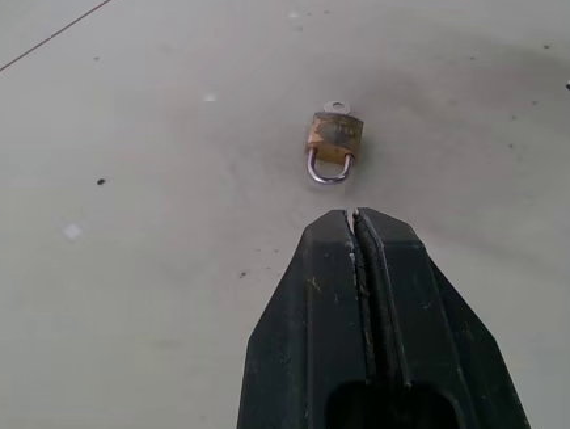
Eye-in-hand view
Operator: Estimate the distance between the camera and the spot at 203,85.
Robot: The depth is 26.1cm.
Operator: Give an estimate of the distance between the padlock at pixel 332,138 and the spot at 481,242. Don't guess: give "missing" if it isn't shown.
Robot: 7.7cm
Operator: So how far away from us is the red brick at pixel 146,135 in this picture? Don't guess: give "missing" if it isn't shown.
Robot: missing
